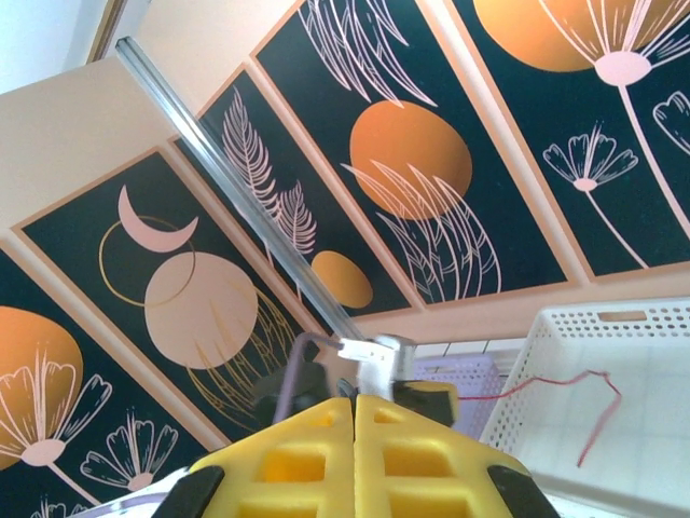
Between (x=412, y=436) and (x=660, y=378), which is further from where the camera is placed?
(x=660, y=378)

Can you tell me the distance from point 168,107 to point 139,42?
138 millimetres

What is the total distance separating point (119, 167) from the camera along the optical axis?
33.68 inches

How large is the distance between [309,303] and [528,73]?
731 millimetres

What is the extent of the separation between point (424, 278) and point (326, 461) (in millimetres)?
852

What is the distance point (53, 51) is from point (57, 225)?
2.648 meters

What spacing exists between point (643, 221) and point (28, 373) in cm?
98.3

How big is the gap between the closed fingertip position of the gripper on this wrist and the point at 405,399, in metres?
0.348

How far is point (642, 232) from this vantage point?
609 mm

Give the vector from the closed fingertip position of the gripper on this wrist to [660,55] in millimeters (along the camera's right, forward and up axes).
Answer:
(356, 386, 270)

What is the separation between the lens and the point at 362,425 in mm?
76

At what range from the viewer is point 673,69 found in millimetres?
481

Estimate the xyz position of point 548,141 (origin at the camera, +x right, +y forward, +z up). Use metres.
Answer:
(0.288, 0.600, 0.172)

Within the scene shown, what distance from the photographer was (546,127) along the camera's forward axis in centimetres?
59.0

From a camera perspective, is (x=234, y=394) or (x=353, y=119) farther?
(x=234, y=394)

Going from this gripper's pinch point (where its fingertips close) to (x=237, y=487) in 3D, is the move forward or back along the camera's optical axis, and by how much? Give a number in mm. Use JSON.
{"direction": "back", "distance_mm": 34}

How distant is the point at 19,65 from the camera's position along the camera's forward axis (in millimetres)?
2594

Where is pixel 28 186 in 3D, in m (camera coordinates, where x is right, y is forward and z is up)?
(-0.561, 0.748, 0.137)

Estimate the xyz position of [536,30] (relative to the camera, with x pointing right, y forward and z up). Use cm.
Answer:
(23.8, 52.4, 28.9)

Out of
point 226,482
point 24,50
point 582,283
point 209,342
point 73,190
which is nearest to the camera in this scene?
point 226,482

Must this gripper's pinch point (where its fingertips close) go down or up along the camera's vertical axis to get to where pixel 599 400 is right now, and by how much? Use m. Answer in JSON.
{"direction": "down", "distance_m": 0.171}

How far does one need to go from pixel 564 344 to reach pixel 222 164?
804 mm

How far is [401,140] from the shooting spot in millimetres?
721

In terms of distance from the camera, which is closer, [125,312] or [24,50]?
[125,312]

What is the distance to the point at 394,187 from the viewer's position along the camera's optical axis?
79.0cm

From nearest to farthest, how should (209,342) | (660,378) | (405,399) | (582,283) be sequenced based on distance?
1. (405,399)
2. (660,378)
3. (582,283)
4. (209,342)

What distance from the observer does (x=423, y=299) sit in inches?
37.13
